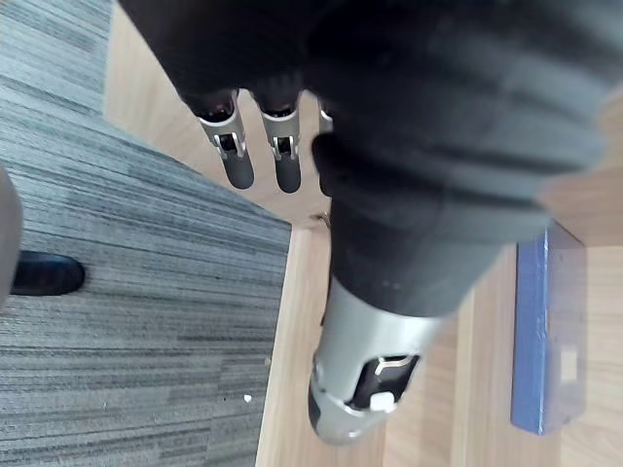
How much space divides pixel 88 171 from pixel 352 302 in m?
0.637

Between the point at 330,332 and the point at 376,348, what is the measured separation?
17mm

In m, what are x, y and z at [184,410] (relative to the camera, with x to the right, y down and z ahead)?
(-0.268, 0.333, 0.584)

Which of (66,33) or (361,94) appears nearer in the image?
(361,94)

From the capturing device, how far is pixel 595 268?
1.782ft

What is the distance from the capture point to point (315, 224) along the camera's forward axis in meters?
0.663

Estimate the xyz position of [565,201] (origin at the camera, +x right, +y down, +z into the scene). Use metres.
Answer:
(0.307, -0.050, 0.373)

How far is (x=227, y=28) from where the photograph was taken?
0.160 ft

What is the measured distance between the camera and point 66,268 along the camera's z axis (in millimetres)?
483

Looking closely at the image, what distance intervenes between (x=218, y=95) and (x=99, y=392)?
0.626 m

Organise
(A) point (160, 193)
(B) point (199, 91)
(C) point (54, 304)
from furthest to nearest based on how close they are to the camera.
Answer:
1. (A) point (160, 193)
2. (C) point (54, 304)
3. (B) point (199, 91)

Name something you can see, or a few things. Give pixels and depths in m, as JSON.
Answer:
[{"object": "blue folder", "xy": [548, 331], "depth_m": 0.410}]

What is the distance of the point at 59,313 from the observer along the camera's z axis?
48.4cm

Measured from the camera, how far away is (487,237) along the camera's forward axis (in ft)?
0.165

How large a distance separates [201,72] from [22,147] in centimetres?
63.2

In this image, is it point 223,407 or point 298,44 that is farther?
point 223,407

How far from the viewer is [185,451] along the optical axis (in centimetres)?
58.0

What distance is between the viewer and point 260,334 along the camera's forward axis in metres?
0.694
